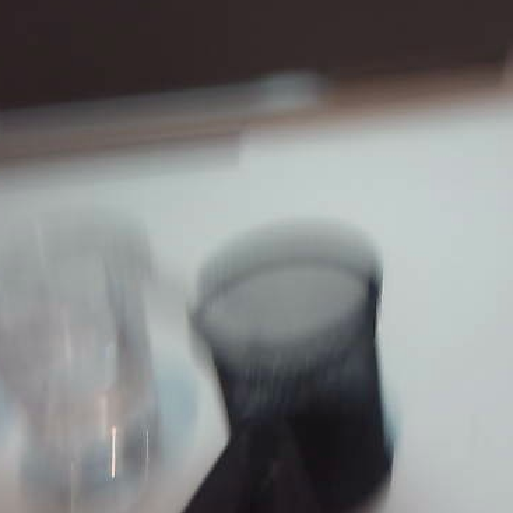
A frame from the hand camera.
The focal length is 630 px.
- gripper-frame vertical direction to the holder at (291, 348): down
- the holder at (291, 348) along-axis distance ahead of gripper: 136 millimeters
